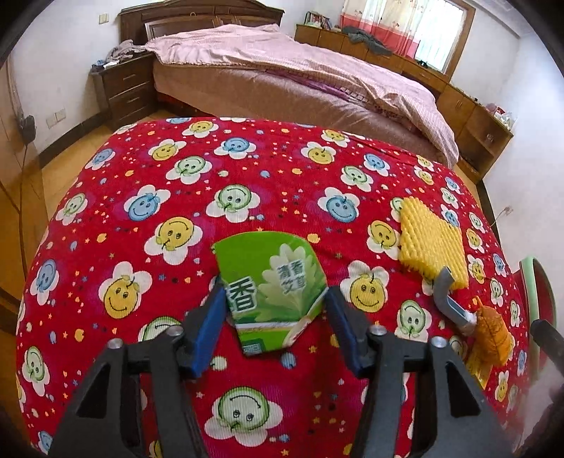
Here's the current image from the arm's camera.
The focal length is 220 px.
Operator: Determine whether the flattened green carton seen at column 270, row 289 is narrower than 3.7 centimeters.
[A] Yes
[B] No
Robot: [B]
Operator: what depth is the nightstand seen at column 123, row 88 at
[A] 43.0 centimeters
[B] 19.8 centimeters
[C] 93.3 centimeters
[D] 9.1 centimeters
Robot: [C]
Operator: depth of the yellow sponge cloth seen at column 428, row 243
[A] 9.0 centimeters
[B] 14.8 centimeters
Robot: [B]
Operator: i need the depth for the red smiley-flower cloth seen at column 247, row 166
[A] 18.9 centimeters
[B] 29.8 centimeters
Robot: [A]
